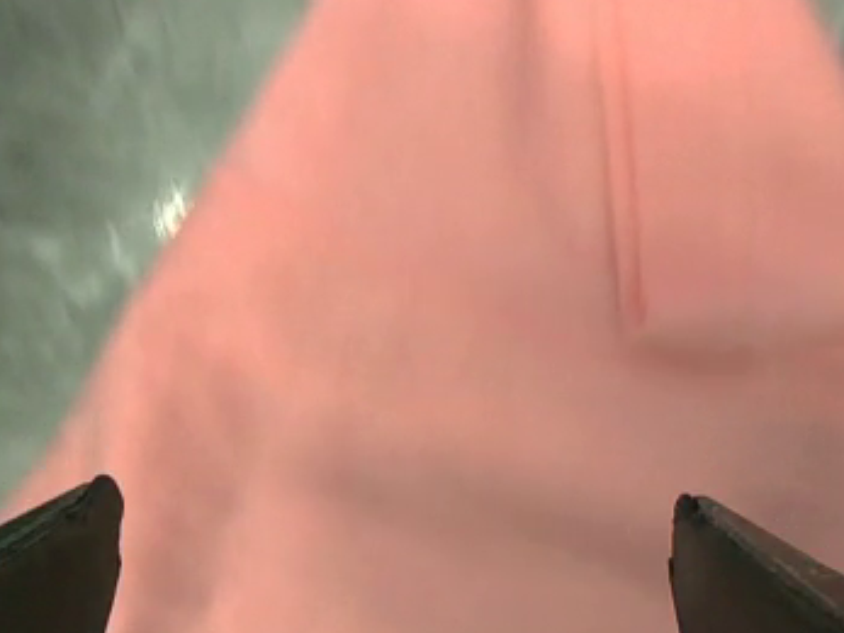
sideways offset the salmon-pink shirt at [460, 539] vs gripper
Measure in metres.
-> Right 0.012 m
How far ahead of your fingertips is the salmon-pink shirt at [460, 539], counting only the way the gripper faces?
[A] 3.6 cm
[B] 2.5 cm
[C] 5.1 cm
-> [A]
